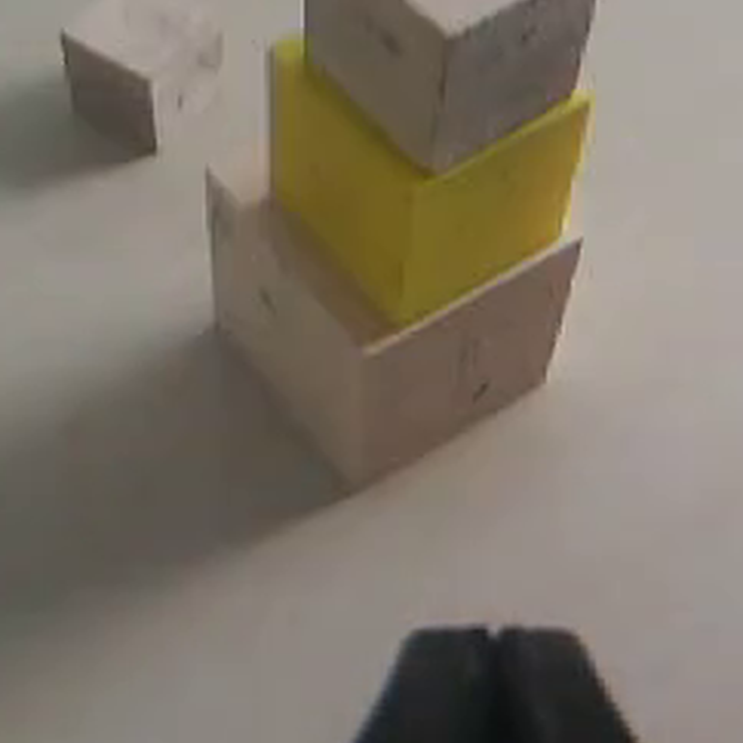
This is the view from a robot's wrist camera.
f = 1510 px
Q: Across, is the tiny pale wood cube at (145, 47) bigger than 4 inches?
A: no
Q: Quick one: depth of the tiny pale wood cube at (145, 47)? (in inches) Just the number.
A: 20.4
